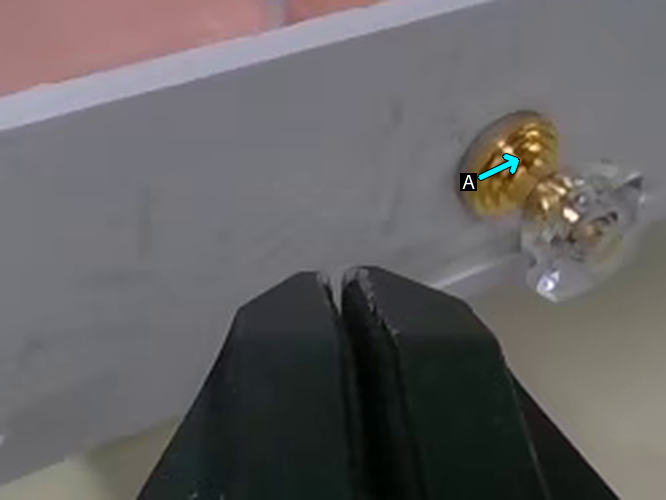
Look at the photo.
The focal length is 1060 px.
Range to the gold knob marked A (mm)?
127 millimetres
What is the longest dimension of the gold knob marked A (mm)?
15 millimetres
